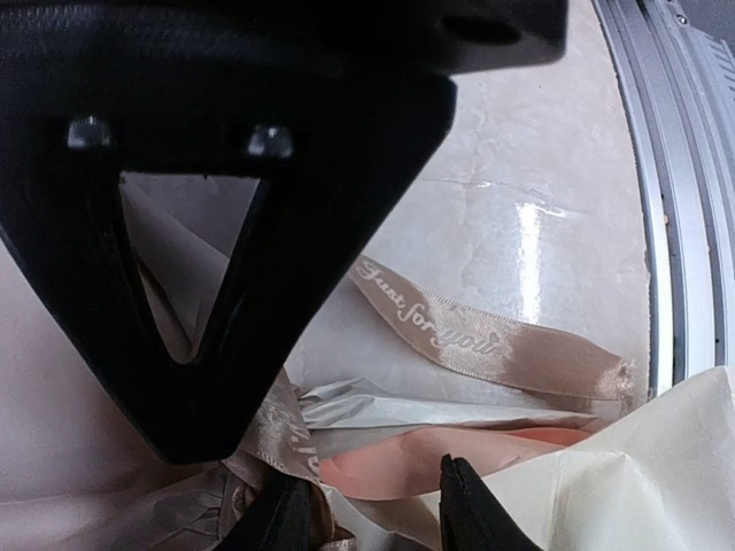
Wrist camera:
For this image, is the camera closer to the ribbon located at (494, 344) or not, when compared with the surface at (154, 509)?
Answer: No
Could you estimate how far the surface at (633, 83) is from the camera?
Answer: I'd estimate 7.2in.
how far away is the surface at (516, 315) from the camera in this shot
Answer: I'd say 6.1in.
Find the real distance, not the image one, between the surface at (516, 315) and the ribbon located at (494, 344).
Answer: Roughly 0.6in in a straight line.
